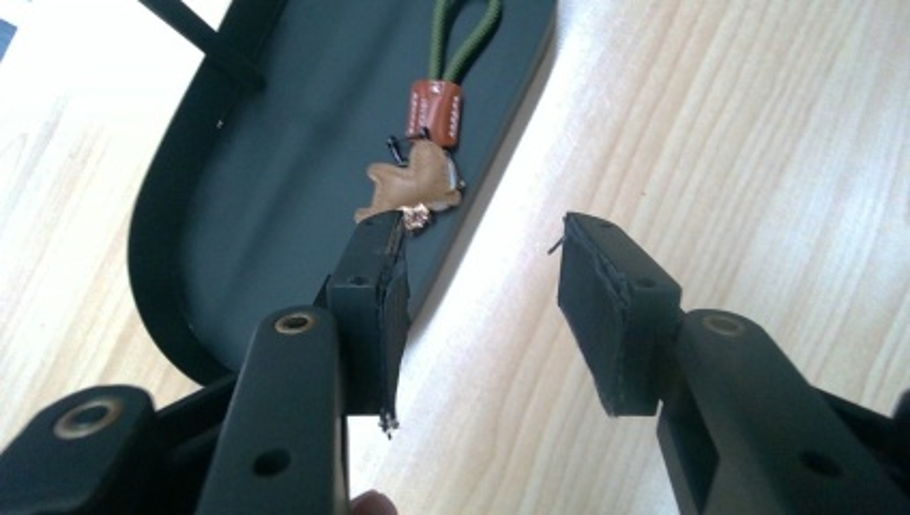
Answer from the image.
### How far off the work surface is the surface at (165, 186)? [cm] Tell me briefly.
Its height is 2.1 cm.

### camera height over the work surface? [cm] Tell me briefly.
The camera is at 23.6 cm.

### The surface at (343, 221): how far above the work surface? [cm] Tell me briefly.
Its height is 0.0 cm.

